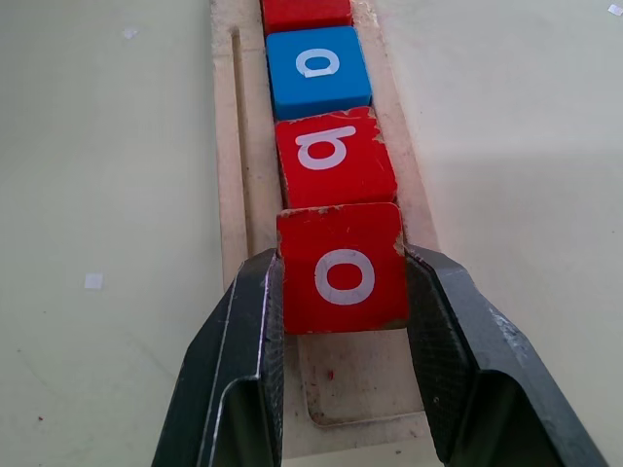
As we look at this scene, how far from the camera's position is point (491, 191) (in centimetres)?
12.0

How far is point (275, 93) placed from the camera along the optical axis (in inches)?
4.77

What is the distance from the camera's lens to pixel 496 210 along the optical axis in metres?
0.118

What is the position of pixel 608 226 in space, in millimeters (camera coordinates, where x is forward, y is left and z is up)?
(115, -91, 2)

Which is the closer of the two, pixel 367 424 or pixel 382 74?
pixel 367 424

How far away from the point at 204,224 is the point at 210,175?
0.66 inches

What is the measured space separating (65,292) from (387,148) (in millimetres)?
105

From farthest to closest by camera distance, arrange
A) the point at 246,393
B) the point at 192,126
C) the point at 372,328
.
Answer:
the point at 192,126 > the point at 372,328 > the point at 246,393

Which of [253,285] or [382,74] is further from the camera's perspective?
[382,74]

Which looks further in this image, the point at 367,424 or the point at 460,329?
the point at 367,424

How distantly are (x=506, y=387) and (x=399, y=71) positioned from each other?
0.115 m

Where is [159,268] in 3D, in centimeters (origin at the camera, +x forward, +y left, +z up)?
(11.0, 4.2, -1.0)

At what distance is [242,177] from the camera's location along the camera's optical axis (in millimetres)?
116

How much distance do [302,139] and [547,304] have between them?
84 mm

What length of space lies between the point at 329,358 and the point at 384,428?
0.82 inches

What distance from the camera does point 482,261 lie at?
0.368ft

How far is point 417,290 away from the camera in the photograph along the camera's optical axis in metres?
0.084

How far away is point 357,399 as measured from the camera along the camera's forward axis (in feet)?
0.310

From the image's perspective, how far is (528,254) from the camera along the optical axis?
0.368ft

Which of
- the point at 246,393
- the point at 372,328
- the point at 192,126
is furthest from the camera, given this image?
the point at 192,126

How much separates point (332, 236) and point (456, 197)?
0.049 m

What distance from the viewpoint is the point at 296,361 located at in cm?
9.9

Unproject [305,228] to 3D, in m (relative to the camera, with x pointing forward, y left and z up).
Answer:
(0.095, 0.000, 0.001)
